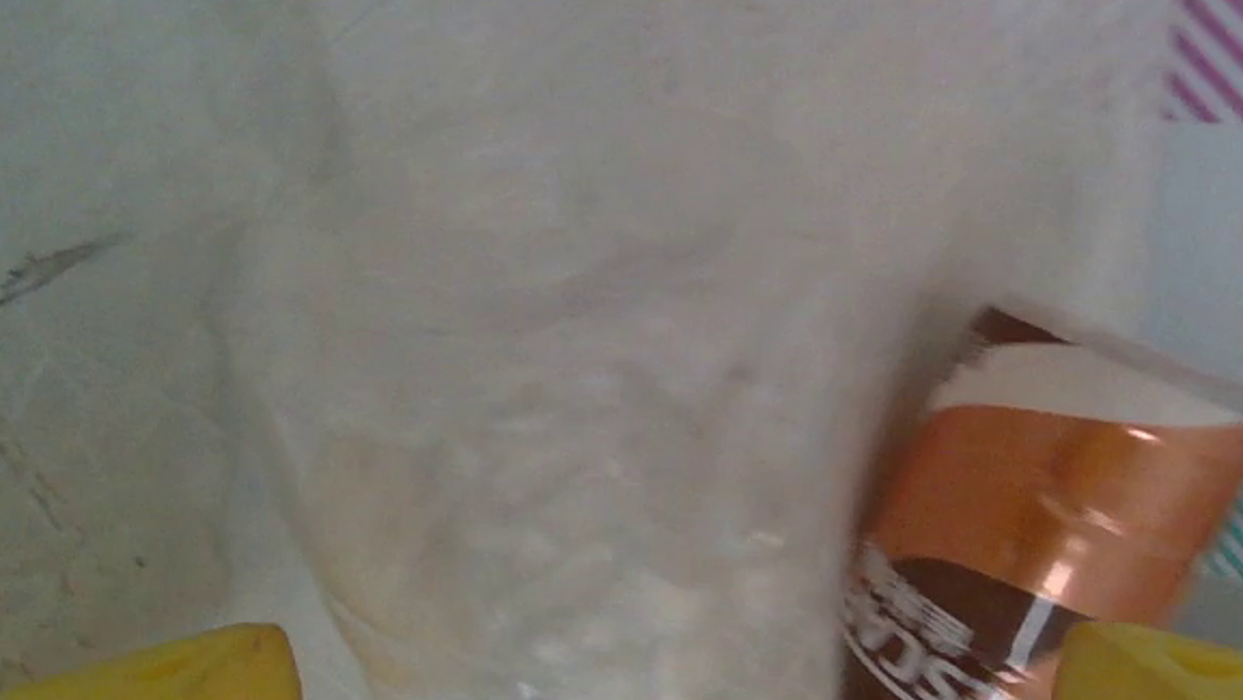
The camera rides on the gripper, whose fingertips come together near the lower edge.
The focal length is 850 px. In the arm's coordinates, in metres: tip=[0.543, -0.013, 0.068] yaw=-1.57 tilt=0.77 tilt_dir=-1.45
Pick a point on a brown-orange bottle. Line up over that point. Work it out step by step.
Brown-orange bottle: pixel (1048, 563)
Going straight down, the gripper lands at: (473, 524)
Error right in the picture ~ 0.081 m
Error up in the picture ~ -0.022 m
Picture right, in the arm's axes = (cos(yaw), sin(yaw)) = (cos(-1.57), sin(-1.57)) = (0.001, -1.000)
Picture up, in the arm's axes = (-sin(yaw), cos(yaw)) = (1.000, 0.001)
Move = error right * picture right + error up * picture up = 0.081 * (0.001, -1.000) + (-0.022) * (1.000, 0.001) = (-0.022, -0.081) m
Goal = tip + move = (0.543, -0.013) + (-0.022, -0.081) = (0.521, -0.094) m
Length of the move = sqrt((-0.022)**2 + (-0.081)**2) = 0.084 m
Lined up before moving (within 0.02 m)? 0.084 >= 0.02, so no
